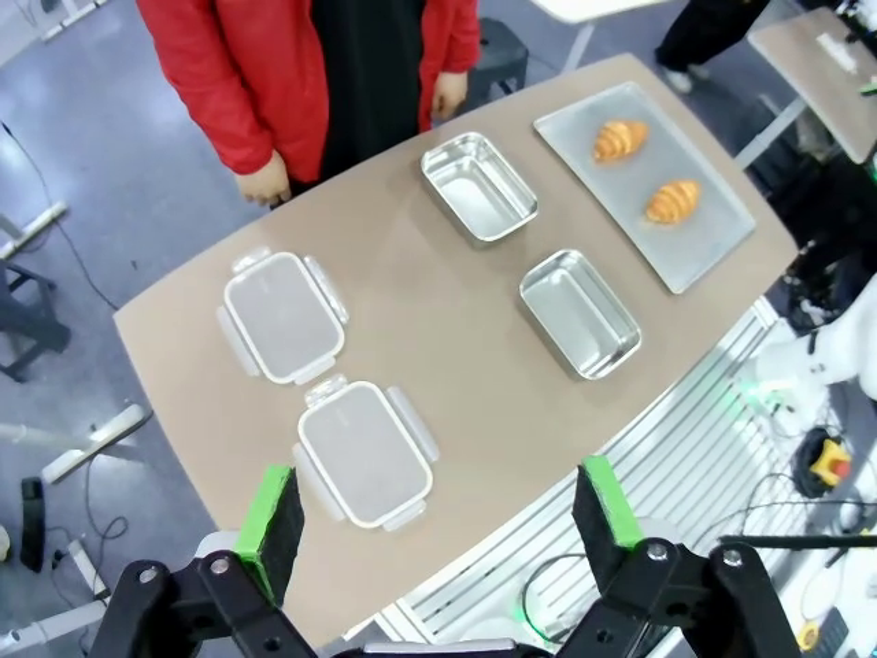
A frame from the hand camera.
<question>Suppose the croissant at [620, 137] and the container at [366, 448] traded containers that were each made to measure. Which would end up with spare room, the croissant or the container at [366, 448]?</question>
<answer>the croissant</answer>
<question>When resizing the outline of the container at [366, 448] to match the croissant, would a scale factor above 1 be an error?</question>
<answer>yes</answer>
